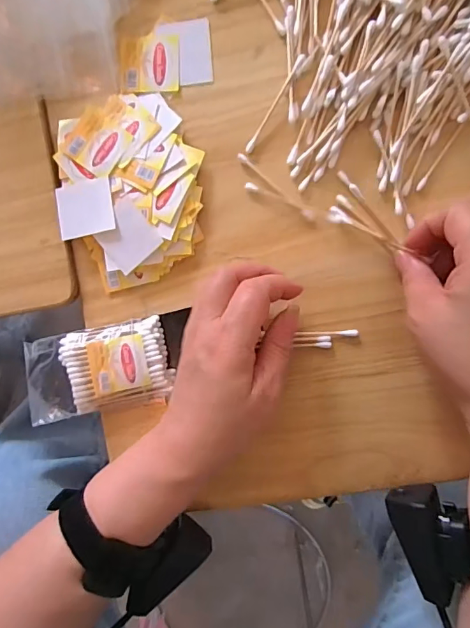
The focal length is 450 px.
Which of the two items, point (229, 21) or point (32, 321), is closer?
point (229, 21)

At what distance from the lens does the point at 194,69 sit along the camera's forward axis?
33.5 centimetres

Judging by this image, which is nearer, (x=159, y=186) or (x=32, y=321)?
(x=159, y=186)

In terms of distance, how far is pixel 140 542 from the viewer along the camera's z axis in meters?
0.266

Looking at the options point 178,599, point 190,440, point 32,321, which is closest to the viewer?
point 190,440

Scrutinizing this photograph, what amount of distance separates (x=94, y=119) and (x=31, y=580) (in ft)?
1.030

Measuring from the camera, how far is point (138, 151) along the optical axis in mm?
329

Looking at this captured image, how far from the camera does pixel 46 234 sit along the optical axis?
338 mm

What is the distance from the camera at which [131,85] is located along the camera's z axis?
33.6 cm

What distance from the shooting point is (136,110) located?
1.095 ft

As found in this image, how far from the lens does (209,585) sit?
90.8cm

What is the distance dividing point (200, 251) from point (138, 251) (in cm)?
4.6

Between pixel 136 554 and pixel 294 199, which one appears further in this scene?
pixel 294 199

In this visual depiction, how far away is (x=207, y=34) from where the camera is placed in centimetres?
33.5

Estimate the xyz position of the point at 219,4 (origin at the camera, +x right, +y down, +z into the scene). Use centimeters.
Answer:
(-1.3, -21.5, 33.4)

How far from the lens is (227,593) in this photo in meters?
0.889

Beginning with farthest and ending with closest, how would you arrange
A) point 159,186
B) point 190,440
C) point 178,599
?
1. point 178,599
2. point 159,186
3. point 190,440

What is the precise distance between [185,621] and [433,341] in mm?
908

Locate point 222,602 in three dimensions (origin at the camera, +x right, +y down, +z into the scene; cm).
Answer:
(-2.7, 59.7, 88.4)

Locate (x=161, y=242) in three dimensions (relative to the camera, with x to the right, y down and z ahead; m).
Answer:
(-0.054, -0.049, 0.325)

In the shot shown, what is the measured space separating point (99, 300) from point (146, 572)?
7.75 inches

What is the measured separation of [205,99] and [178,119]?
2.5 cm

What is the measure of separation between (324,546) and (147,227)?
31.45 inches
